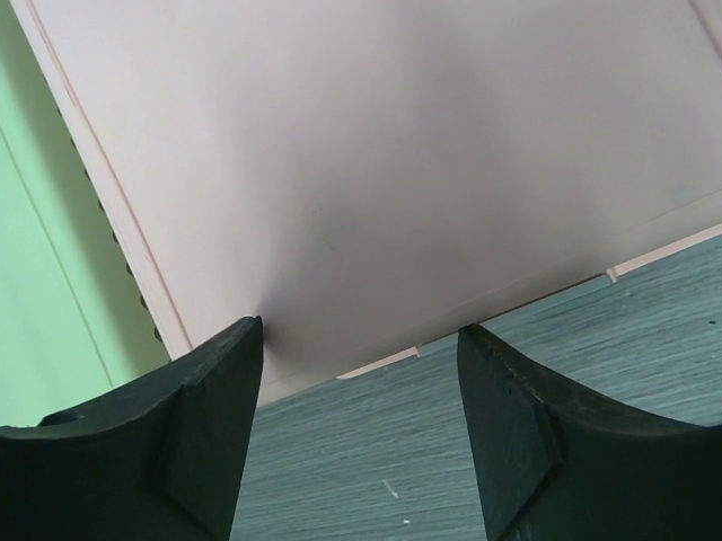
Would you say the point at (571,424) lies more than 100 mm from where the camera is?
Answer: no
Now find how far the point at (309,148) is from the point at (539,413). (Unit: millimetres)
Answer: 91
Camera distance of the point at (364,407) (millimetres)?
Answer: 237
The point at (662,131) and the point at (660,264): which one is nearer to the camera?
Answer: point at (662,131)
